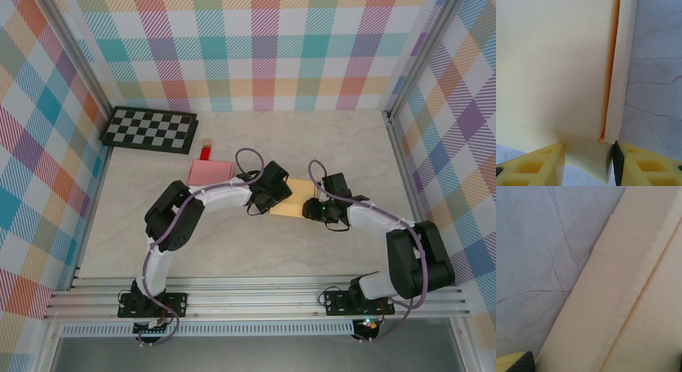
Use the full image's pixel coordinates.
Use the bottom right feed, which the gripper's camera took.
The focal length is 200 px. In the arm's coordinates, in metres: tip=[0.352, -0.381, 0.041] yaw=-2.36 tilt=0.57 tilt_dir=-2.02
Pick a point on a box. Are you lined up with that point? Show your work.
Box: pixel (670, 291)
Spot straight below the gripper: (606, 362)
Offset right in the image ≈ 0.017 m
Offset up in the image ≈ 0.037 m
Image right, in the arm's axes = (cos(yaw), sin(yaw)) = (cos(-2.36), sin(-2.36)) = (-0.710, -0.704)
Image up, in the arm's axes = (-sin(yaw), cos(yaw)) = (0.704, -0.710)
Move = offset right × image right + offset up × image up = 0.017 × (-0.710, -0.704) + 0.037 × (0.704, -0.710) = (0.014, -0.038) m
Target = tip + move = (0.352, -0.381) + (0.014, -0.038) = (0.366, -0.419) m
Distance to move = √(0.014² + (-0.038)²) = 0.040 m
Lined up (within 0.02 m)? 0.040 ≥ 0.02, so no
